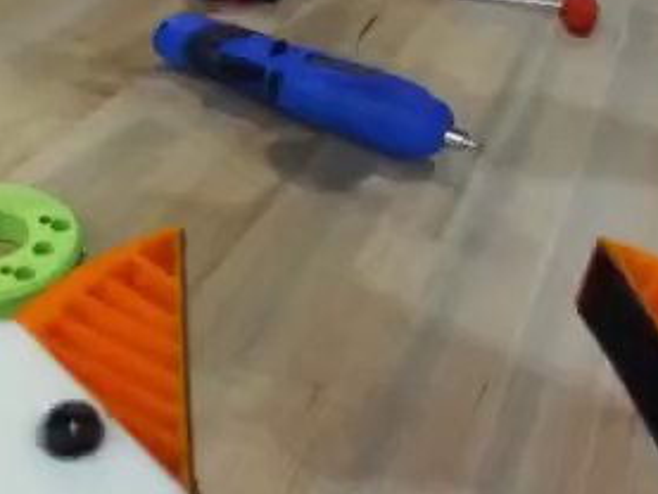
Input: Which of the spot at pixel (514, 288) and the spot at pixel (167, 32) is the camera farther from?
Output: I think the spot at pixel (167, 32).
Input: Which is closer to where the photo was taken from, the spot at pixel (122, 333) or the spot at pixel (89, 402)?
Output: The spot at pixel (89, 402) is closer.
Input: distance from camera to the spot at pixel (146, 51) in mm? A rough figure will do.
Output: The depth is 606 millimeters.
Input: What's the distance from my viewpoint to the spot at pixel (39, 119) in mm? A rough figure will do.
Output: Its depth is about 517 millimeters.
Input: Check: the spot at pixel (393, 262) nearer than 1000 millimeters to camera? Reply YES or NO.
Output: YES
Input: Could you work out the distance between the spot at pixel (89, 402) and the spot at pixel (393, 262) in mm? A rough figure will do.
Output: Around 338 millimeters.
